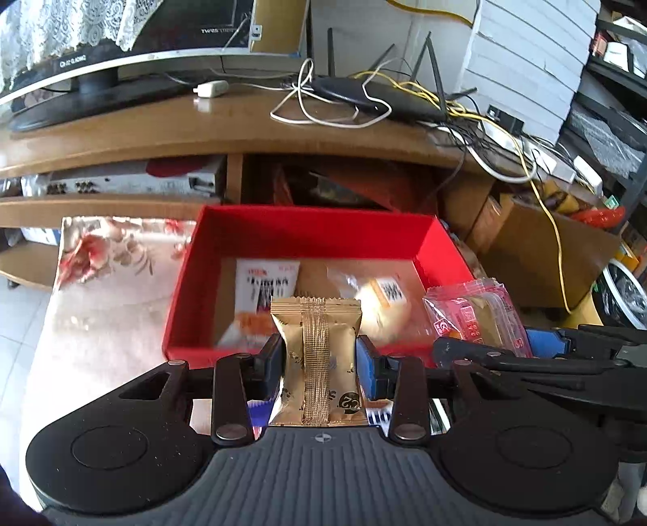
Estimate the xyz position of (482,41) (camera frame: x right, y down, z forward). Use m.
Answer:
(0.380, -0.553, 0.485)

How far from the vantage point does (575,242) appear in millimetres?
435

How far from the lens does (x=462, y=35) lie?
1.644 ft

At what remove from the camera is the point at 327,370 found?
0.133 m

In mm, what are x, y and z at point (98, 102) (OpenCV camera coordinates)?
(-407, -309, 369)

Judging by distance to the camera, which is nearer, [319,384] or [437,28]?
[319,384]

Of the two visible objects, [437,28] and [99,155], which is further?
[437,28]

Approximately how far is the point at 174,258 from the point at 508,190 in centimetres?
54.7

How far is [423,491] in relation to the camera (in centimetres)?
4.2

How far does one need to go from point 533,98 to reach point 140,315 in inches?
38.08

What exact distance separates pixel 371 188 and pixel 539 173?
1.170 feet

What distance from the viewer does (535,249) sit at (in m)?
0.443

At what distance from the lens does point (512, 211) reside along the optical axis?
39.2cm

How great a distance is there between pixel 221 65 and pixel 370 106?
424mm

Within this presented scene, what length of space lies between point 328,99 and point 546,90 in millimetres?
648

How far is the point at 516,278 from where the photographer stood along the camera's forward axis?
496 mm

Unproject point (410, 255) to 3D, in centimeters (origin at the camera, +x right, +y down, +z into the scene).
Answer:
(11.7, -2.3, 39.6)

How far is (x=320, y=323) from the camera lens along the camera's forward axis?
0.462 ft

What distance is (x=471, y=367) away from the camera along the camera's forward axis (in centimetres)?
9.0

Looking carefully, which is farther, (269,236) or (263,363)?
(269,236)

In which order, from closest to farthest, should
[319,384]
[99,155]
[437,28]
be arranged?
[319,384], [99,155], [437,28]

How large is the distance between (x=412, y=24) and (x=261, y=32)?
39.5 centimetres

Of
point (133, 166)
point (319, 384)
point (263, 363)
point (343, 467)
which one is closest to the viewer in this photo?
point (343, 467)
